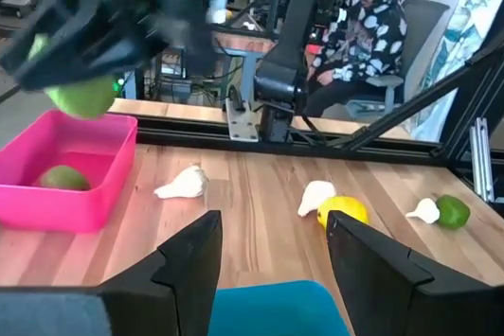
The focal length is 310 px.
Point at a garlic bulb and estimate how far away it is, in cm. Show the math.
Location: (188, 185)
Edge pixels: (175, 177), (189, 197)
Apparent size = √((189 − 175)² + (197 − 177)²) = 24 px
True size ≈ 3.3 cm
Depth = focal length × true size / apparent size = 310 × 3.3 / 24 = 42.6 cm
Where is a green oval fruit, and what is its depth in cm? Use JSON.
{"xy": [84, 98], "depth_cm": 21.9}
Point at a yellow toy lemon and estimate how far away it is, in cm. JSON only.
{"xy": [335, 202], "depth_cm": 40.1}
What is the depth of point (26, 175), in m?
0.383
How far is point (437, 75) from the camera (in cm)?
281.9
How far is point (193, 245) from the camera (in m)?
0.076
